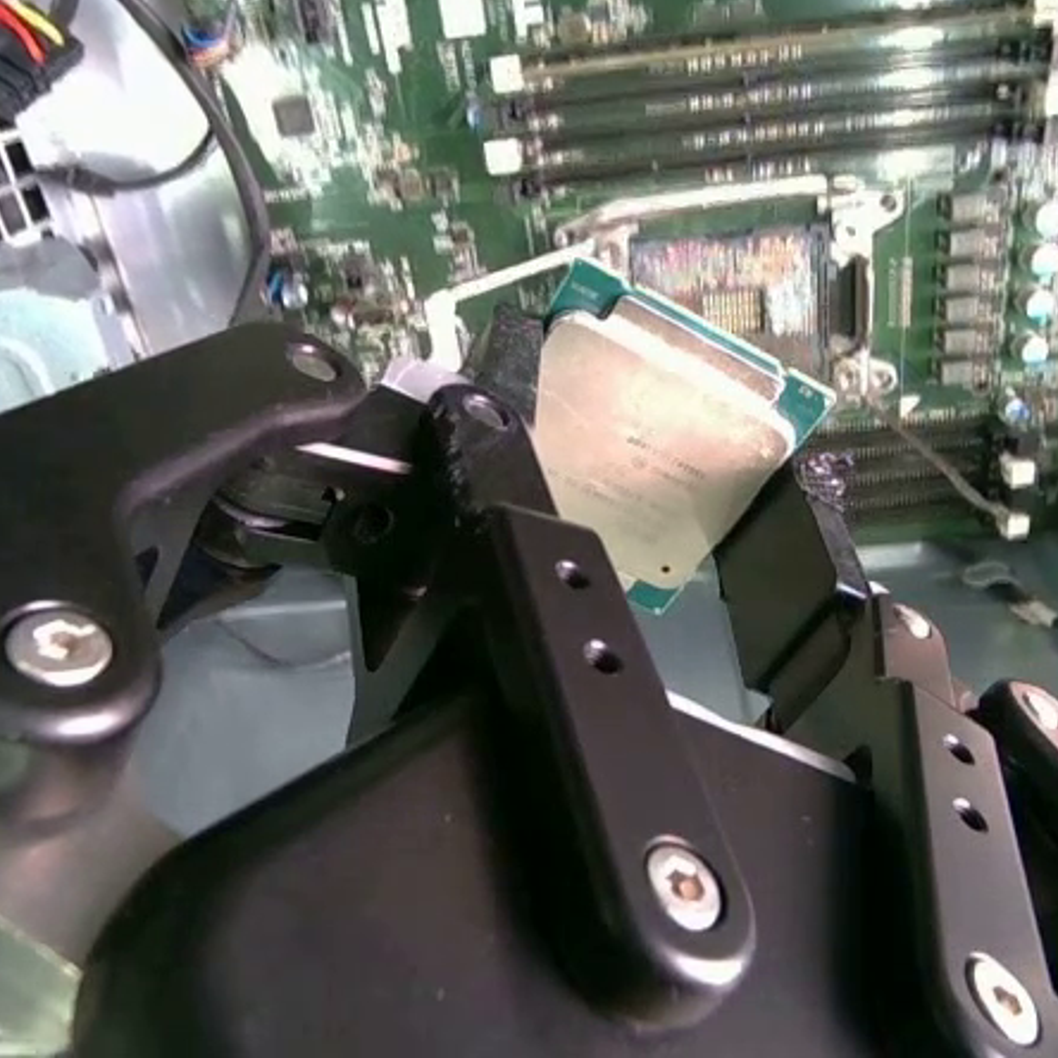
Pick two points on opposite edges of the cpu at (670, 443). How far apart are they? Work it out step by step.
True span ~ 4.4 cm
Endpoints: (543, 337), (746, 507)
Span in the image = sqrt((746 - 543)**2 + (507 - 337)**2) = 265 px
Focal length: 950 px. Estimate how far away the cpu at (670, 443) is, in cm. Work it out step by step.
Depth = focal length * true span / span in the image = 950 * 4.4 / 265 = 15.8 cm
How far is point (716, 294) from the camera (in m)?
0.289
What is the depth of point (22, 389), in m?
0.222
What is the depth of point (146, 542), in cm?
8.5
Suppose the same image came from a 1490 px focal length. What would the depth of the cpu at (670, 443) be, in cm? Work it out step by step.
Depth = focal length * true span / span in the image = 1490 * 4.4 / 265 = 24.7 cm
